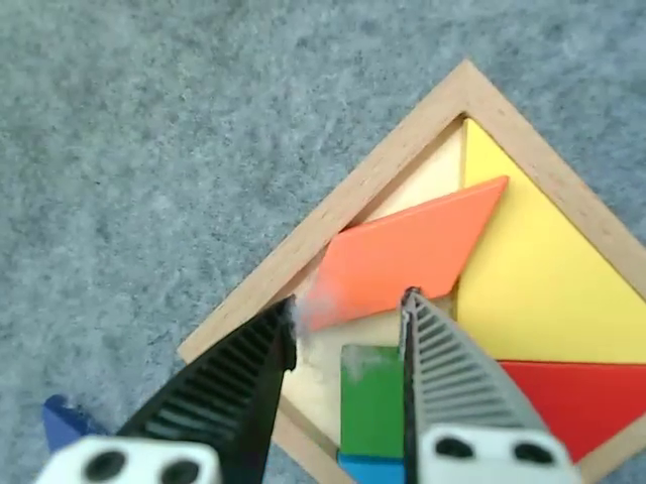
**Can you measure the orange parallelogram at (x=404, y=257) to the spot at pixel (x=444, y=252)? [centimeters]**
about 1.1 centimeters

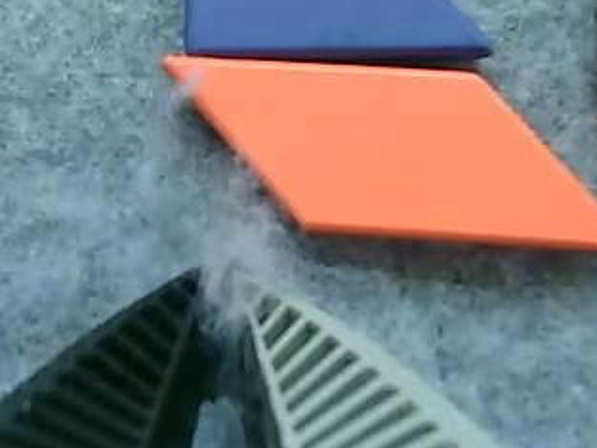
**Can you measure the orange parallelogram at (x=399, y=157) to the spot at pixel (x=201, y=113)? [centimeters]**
about 3.3 centimeters

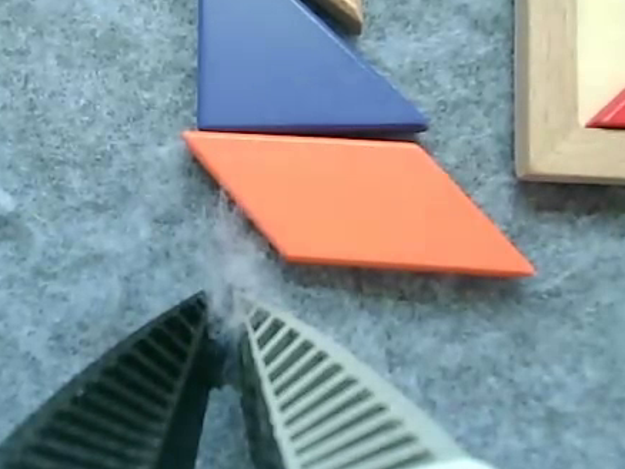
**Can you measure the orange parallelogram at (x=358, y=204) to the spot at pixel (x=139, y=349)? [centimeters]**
about 4.9 centimeters

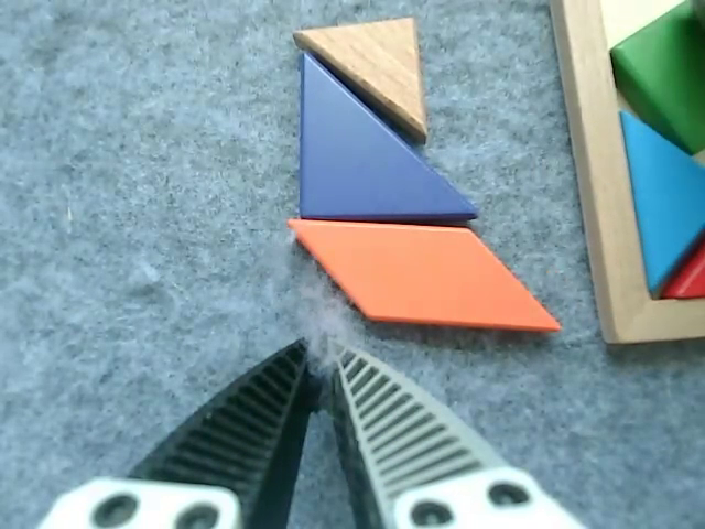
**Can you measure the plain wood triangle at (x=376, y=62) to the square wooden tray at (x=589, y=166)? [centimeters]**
about 6.2 centimeters

